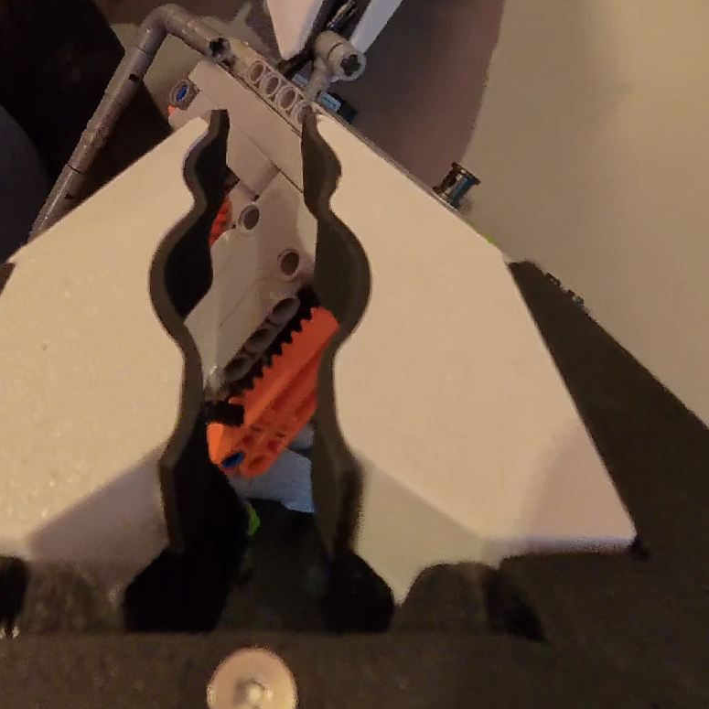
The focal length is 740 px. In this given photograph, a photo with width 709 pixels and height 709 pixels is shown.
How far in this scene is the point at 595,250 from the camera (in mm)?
222

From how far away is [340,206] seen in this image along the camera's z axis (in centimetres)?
10.3

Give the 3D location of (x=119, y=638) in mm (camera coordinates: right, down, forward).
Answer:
(-17, 19, 57)

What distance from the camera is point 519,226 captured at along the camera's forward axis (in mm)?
237

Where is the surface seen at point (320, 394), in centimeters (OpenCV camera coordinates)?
(-0.4, 0.3, 7.9)

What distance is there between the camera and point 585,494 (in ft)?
0.245

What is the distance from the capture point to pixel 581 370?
8.5 centimetres

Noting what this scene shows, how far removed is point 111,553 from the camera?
72 mm

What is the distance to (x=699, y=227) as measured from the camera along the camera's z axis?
0.683 feet

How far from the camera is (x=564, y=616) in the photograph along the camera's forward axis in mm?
67

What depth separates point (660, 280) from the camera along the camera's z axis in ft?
0.694
